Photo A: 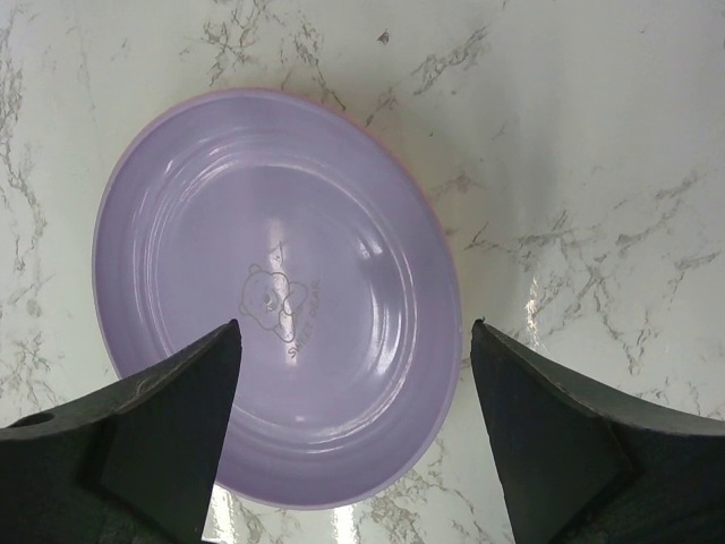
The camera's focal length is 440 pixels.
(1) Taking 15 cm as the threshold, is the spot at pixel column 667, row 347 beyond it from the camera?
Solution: Yes.
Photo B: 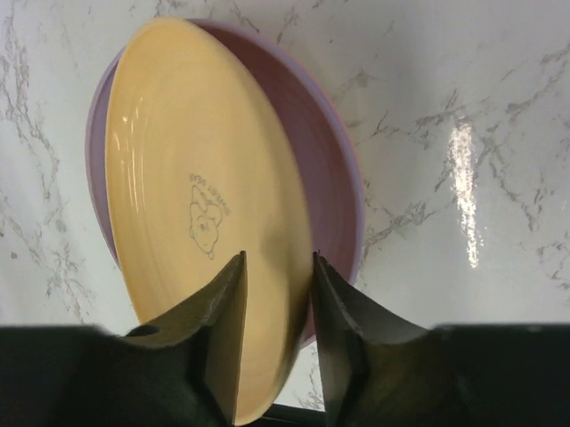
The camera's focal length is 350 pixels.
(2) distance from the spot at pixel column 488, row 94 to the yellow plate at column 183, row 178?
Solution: 17.3 cm.
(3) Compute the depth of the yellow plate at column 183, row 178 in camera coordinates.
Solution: 21.1 cm.
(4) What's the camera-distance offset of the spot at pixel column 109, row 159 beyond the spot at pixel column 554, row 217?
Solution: 5.0 cm.
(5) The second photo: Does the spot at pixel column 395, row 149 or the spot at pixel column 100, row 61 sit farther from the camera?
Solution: The spot at pixel column 100, row 61.
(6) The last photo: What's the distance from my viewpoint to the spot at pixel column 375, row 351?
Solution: 5.3 cm.
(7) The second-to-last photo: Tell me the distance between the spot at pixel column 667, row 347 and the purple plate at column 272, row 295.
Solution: 19.9 cm.
